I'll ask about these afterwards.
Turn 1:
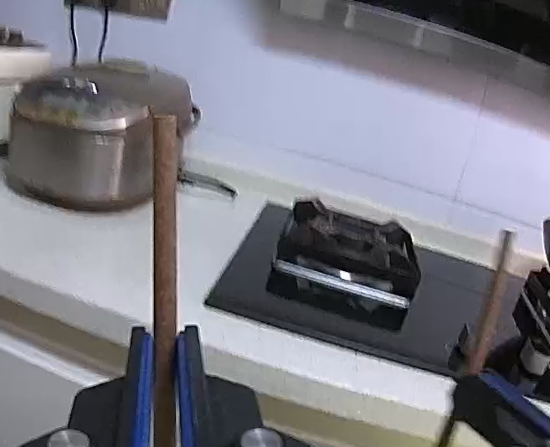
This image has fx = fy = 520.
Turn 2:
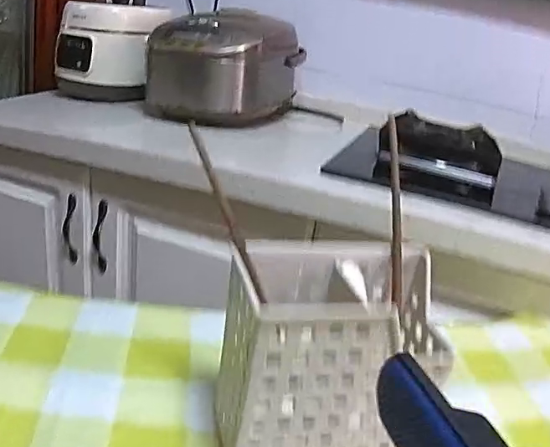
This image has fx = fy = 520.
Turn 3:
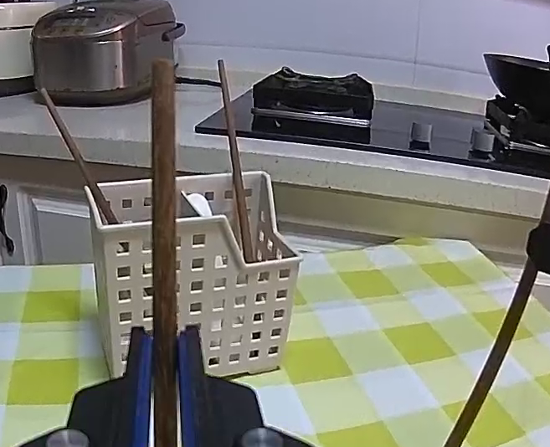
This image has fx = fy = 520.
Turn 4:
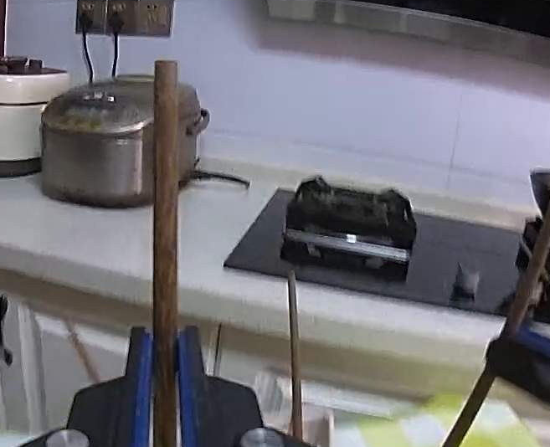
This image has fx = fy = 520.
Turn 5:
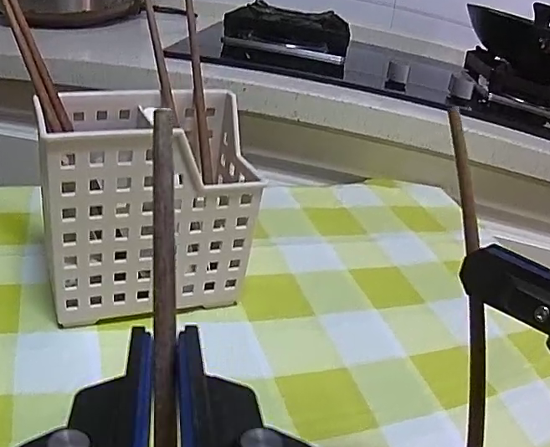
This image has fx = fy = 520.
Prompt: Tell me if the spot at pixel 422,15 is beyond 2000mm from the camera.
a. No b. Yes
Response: a.

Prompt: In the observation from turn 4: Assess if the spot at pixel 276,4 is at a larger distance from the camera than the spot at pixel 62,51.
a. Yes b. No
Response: b.

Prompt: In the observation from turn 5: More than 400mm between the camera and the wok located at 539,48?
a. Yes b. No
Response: a.

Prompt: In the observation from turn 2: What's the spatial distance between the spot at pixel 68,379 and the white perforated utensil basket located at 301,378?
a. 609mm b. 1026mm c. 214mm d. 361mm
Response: c.

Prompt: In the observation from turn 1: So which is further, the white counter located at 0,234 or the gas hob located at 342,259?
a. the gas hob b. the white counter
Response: a.

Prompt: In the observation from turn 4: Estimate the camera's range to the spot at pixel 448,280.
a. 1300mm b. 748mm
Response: b.

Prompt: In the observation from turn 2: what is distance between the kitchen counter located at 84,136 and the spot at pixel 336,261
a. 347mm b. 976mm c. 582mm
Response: c.

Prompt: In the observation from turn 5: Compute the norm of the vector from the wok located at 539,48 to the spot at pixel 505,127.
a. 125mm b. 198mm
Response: b.

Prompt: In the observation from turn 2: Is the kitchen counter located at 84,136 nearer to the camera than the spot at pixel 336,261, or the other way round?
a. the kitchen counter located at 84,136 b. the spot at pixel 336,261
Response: b.

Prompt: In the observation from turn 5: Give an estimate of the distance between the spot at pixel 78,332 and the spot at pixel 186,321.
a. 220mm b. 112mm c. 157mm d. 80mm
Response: d.

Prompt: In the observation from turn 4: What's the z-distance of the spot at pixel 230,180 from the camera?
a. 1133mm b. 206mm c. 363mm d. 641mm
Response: a.

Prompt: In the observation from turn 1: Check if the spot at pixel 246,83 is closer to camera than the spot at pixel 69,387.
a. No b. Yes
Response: a.

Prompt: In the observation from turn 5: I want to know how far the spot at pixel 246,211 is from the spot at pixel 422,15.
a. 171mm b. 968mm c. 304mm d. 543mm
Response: b.

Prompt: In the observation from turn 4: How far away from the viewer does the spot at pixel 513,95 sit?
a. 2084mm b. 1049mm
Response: b.

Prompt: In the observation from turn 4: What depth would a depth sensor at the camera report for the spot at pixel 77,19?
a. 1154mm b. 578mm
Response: a.

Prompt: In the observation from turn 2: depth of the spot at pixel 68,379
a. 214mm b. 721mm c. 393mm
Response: c.

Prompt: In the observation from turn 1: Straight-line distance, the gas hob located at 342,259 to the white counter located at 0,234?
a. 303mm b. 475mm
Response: b.

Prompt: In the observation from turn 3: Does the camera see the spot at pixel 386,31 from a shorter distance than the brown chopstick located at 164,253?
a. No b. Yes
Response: a.

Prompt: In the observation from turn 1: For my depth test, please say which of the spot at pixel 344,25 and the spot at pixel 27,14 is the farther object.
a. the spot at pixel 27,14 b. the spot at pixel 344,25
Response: a.

